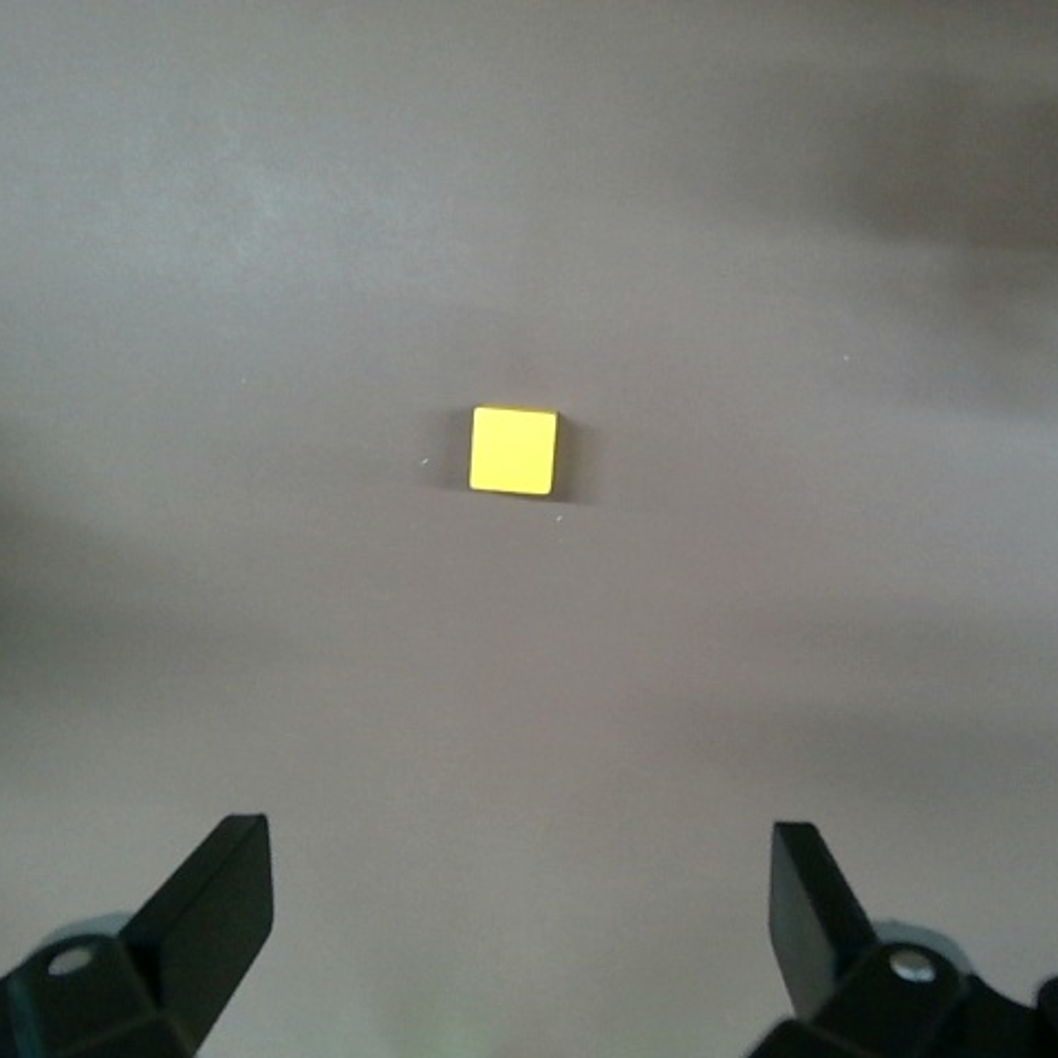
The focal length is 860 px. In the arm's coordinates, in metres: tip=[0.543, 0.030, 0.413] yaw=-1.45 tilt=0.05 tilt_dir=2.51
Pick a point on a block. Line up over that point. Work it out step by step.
Block: at (514, 439)
Where the gripper would land: (585, 526)
Error right in the image ~ -0.041 m
Error up in the image ~ 0.061 m
Image right, in the arm's axes = (cos(yaw), sin(yaw)) = (cos(-1.45), sin(-1.45)) = (0.121, -0.993)
Image up, in the arm's axes = (-sin(yaw), cos(yaw)) = (0.993, 0.121)
Move = error right * image right + error up * image up = -0.041 * (0.121, -0.993) + 0.061 * (0.993, 0.121) = (0.056, 0.048) m
Target = tip + move = (0.543, 0.030) + (0.056, 0.048) = (0.599, 0.078) m
Distance to move = sqrt(0.056**2 + 0.048**2) = 0.074 m
Lined up before the move (within 0.02 m)? 0.074 >= 0.02, so no
